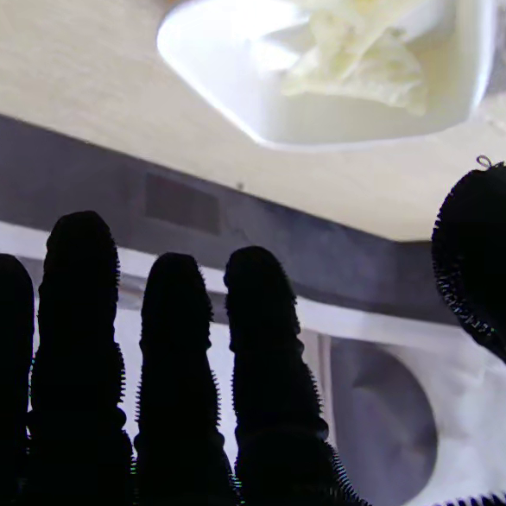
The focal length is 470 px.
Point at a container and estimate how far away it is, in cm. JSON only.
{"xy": [225, 28], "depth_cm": 24.6}
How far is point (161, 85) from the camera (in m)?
0.349
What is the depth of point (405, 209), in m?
0.698
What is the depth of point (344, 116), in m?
0.291
